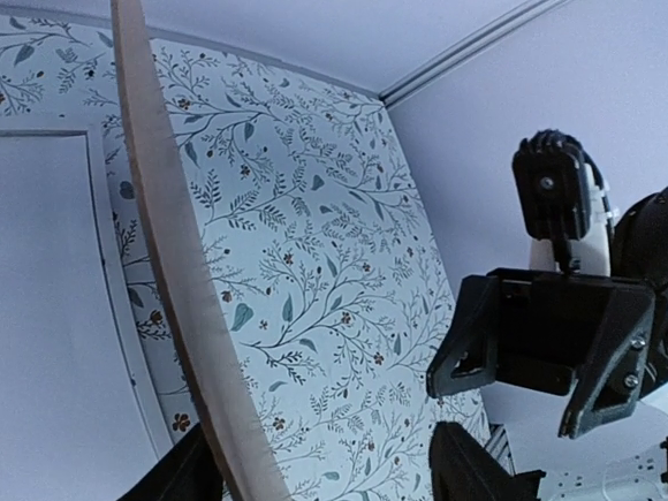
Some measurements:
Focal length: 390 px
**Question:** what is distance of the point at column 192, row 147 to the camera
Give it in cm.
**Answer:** 39.5

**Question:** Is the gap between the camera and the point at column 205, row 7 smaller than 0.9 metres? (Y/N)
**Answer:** Y

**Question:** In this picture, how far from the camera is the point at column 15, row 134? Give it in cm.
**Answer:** 25.3

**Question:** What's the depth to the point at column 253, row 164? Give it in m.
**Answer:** 0.452

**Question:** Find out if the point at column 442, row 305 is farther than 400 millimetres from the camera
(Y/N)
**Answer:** Y

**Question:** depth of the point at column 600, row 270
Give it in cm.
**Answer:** 18.6

